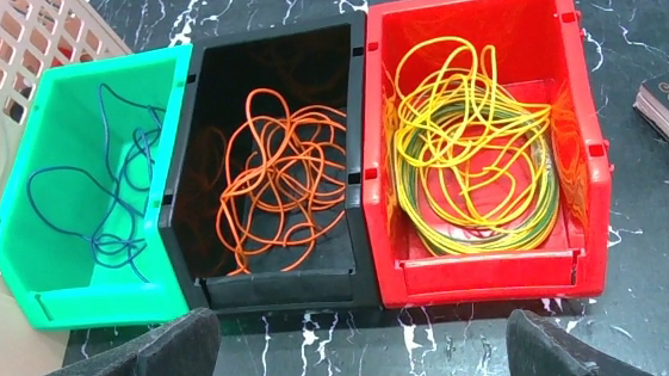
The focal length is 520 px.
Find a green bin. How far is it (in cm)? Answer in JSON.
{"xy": [78, 254], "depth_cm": 37.5}
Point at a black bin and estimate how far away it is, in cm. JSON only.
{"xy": [298, 59], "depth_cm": 34.8}
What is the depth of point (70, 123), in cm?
37.7
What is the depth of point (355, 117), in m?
0.291
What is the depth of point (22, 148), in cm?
34.3
